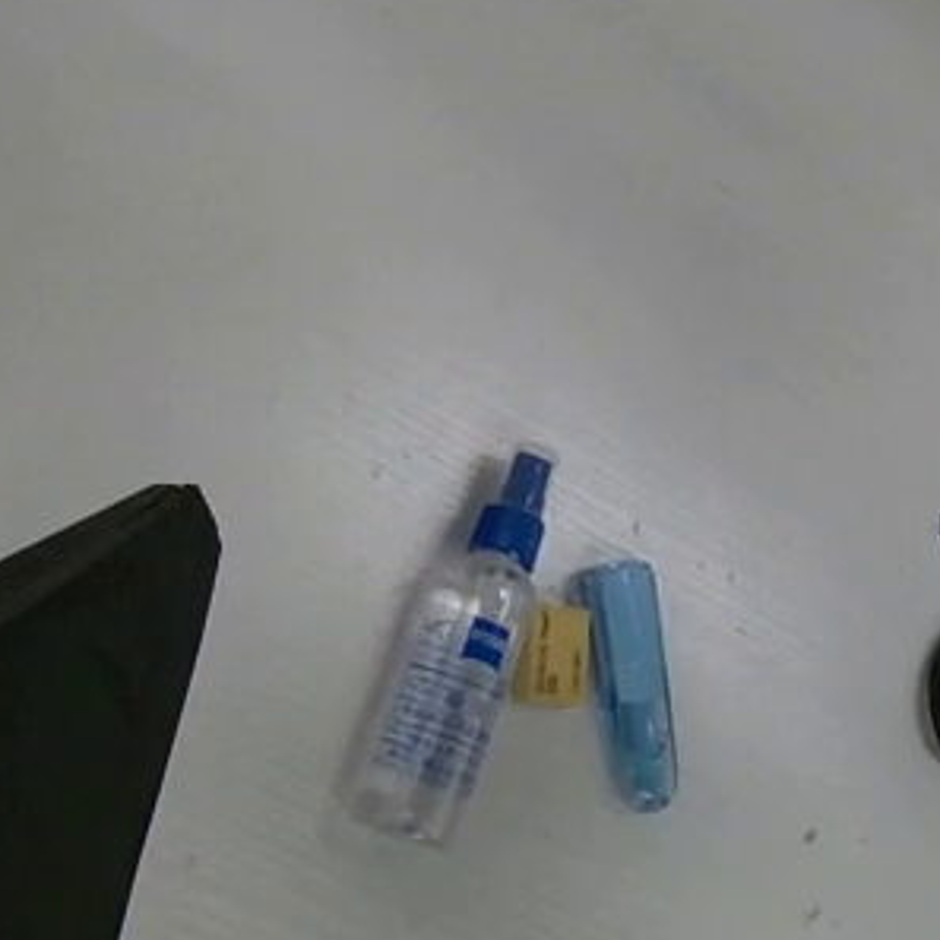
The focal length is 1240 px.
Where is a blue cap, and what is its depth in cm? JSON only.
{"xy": [511, 523], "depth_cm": 40.2}
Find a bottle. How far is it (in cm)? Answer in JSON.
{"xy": [476, 602], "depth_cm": 38.6}
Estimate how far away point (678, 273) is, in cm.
48.6
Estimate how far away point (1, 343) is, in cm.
36.2
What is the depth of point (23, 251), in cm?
37.1
